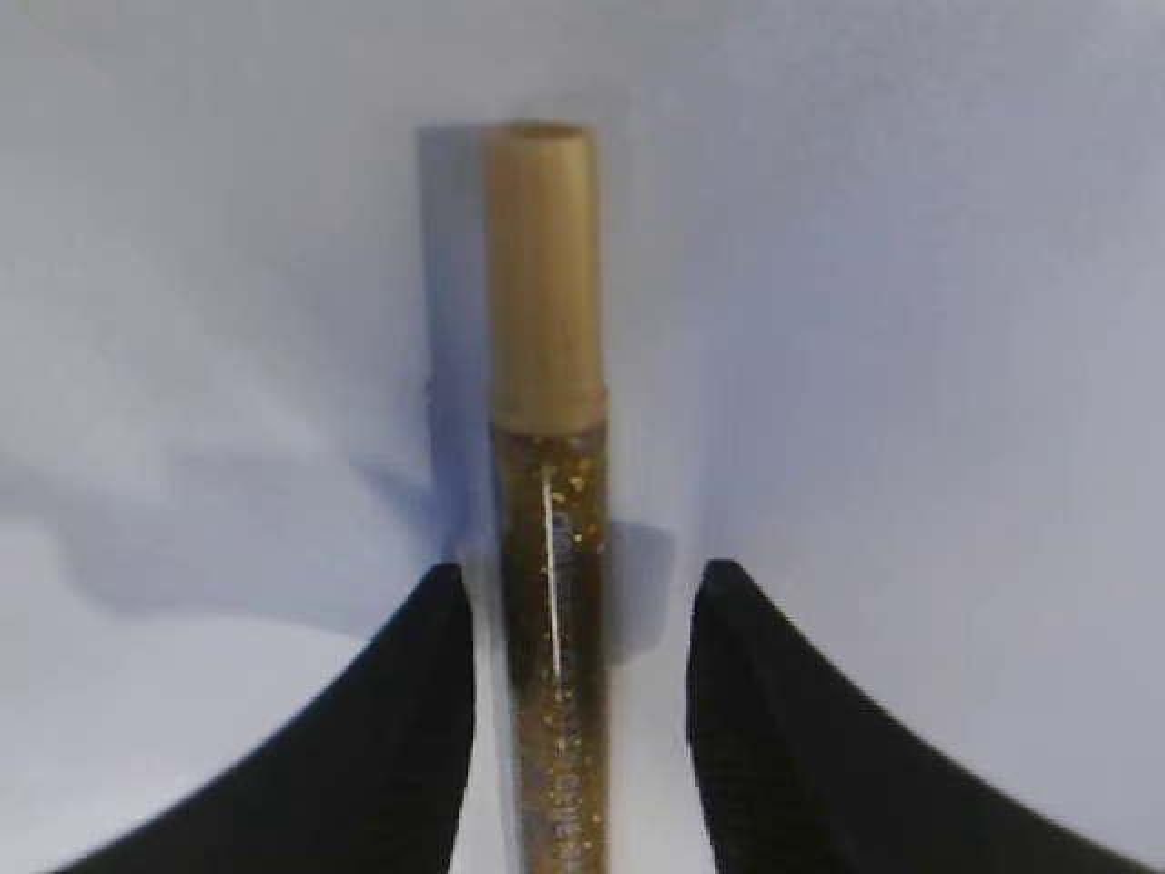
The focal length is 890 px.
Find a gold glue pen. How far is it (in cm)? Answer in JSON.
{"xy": [539, 162], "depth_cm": 8.9}
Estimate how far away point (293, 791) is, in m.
0.070
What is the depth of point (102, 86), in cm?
9.0
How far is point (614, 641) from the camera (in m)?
0.131
